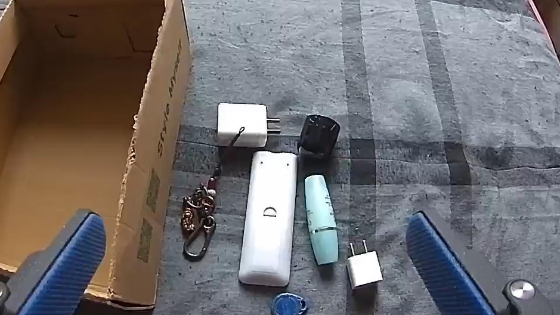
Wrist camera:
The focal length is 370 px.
Query: Measure the width of the white remote at (270, 204) from the image. Measure in cm. Tell me briefly.
Result: The white remote at (270, 204) measures 5 centimetres across.
Query: Tell me the distance from the viewpoint to the white remote at (270, 204). Measure in cm. Tell me briefly.
Result: The estimated depth of the white remote at (270, 204) from the camera is 34 centimetres.
